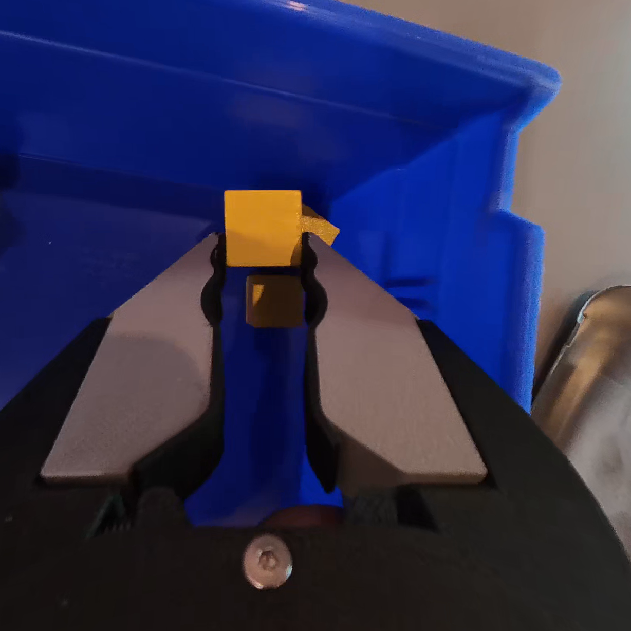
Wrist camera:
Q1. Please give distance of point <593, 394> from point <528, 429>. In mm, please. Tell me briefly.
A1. Approximately 174 millimeters.

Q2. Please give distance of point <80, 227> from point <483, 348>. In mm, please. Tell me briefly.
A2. Approximately 147 millimeters.

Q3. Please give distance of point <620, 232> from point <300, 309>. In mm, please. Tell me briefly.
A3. Approximately 188 millimeters.

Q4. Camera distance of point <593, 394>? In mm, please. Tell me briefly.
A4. Estimated at 222 millimeters.

